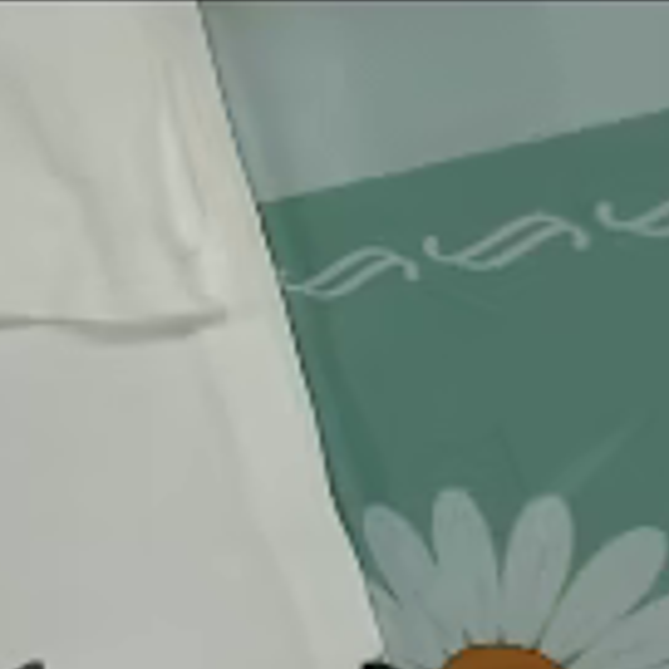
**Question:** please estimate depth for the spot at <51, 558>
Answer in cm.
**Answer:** It's roughly 32.5 cm from the lens.

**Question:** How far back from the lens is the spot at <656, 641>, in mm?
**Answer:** I'd estimate 274 mm.

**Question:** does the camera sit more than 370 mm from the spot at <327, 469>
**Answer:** Nope.

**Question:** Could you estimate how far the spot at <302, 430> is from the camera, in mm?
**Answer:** It's about 285 mm away.

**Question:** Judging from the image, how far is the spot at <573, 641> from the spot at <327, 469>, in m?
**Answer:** It's about 0.074 m.

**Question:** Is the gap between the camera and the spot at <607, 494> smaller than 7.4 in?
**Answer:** Nope.

